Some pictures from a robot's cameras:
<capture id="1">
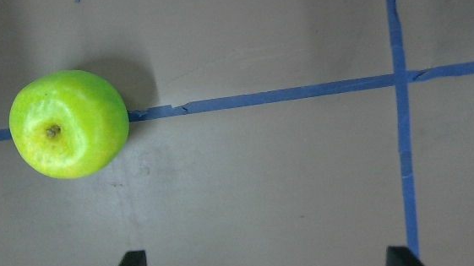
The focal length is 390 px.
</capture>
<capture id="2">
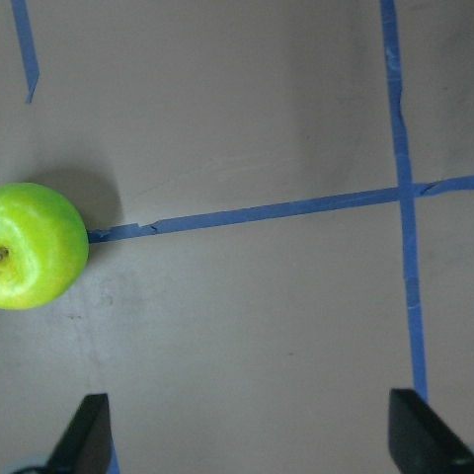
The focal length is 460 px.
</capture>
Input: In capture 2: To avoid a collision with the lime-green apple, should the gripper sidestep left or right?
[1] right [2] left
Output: [1]
